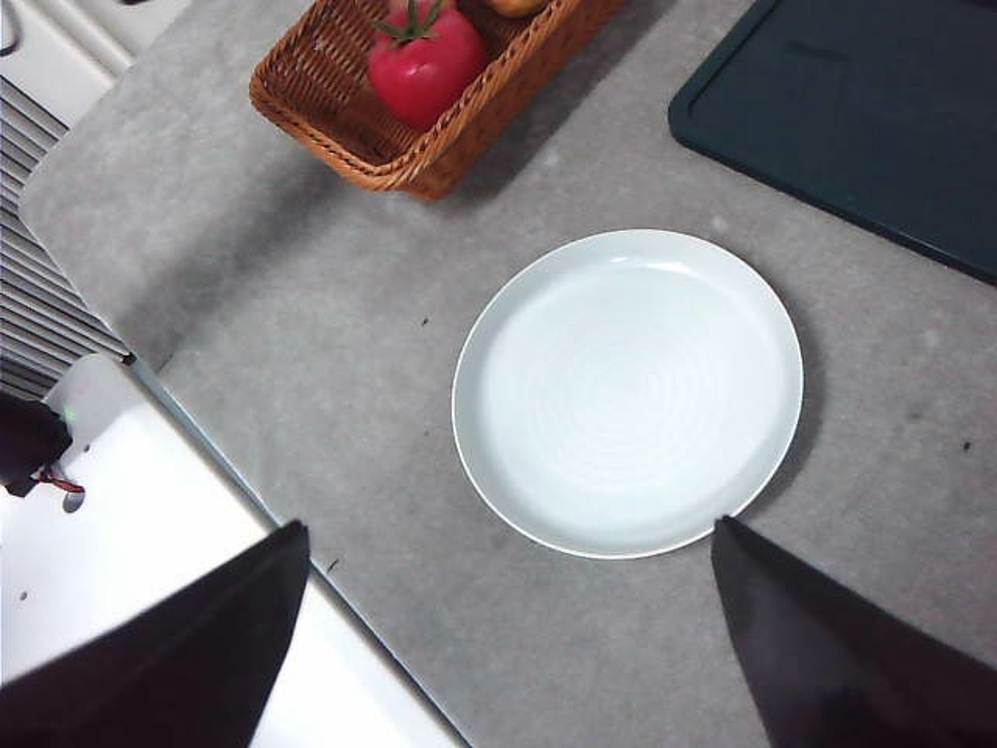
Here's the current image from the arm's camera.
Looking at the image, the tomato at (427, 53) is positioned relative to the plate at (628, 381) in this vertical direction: up.
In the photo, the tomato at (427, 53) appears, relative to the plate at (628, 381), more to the left.
